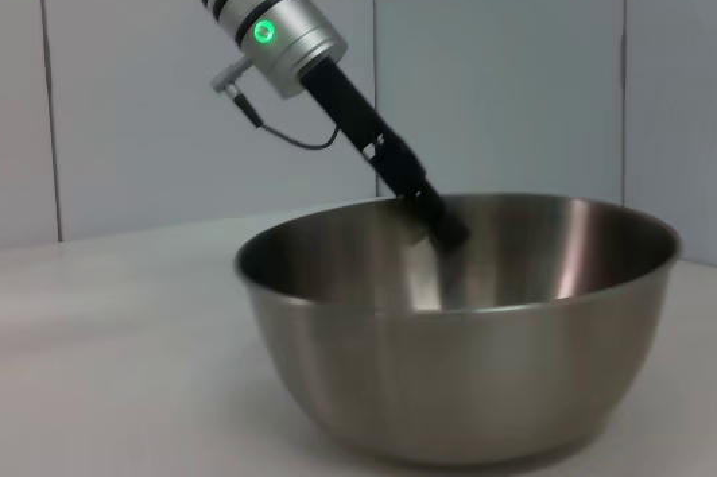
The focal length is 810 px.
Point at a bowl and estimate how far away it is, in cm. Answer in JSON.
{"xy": [492, 352], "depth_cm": 33.2}
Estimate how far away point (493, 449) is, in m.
0.357
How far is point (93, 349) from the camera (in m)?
0.546
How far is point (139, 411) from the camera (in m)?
0.447
